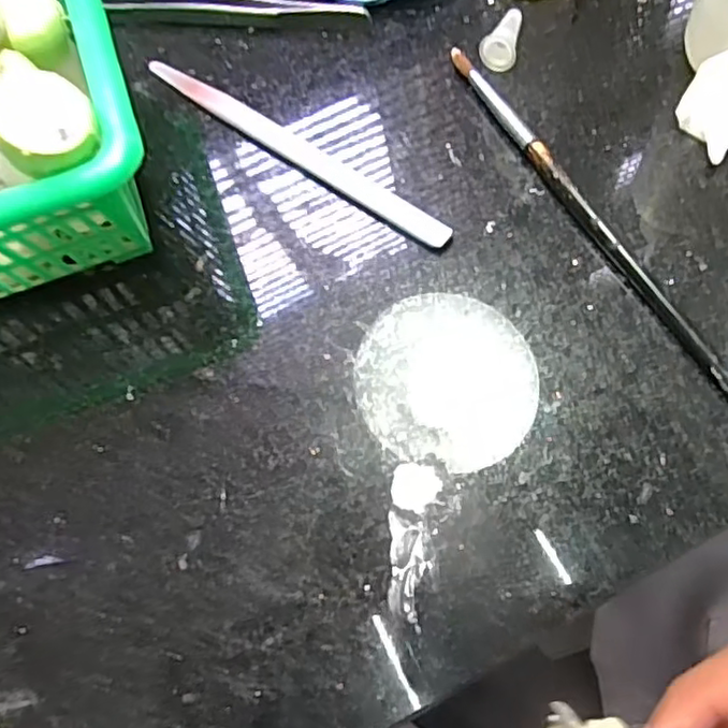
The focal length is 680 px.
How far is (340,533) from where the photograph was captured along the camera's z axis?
0.20 metres

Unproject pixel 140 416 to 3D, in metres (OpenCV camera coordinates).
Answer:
(-0.069, 0.016, 0.223)

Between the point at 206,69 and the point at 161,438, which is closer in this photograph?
the point at 161,438

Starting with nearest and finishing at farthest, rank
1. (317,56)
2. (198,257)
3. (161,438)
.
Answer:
(161,438)
(198,257)
(317,56)

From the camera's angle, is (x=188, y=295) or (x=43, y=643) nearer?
(x=43, y=643)

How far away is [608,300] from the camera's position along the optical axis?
213 millimetres

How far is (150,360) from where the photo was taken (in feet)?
0.76

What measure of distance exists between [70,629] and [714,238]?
231 millimetres

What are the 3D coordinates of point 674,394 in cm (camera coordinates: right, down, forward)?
(9.6, 0.9, 19.8)

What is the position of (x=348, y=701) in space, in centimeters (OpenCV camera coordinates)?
(-0.4, 9.1, 18.2)

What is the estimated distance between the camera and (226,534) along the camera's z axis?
0.673 ft

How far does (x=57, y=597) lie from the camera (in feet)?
0.67

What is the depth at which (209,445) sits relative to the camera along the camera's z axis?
21.6cm

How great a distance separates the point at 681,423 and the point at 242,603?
0.456 ft

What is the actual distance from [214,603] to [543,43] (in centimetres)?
22.9

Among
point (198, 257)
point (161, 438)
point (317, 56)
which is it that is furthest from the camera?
point (317, 56)

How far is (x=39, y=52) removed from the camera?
229mm

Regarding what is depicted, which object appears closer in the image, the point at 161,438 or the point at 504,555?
the point at 504,555

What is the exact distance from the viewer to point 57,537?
0.697 feet

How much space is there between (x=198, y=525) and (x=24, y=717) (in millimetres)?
65

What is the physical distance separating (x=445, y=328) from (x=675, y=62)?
13.7 centimetres

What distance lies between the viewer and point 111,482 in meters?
0.22

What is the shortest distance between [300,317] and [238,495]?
6.0cm
